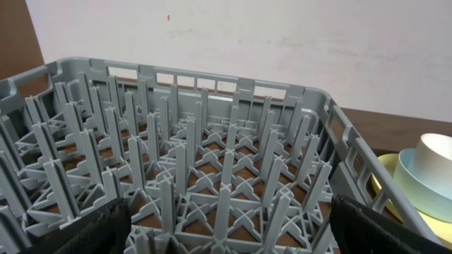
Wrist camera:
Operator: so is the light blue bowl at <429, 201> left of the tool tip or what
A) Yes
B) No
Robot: B) No
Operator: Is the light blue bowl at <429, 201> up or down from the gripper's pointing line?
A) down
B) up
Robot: A) down
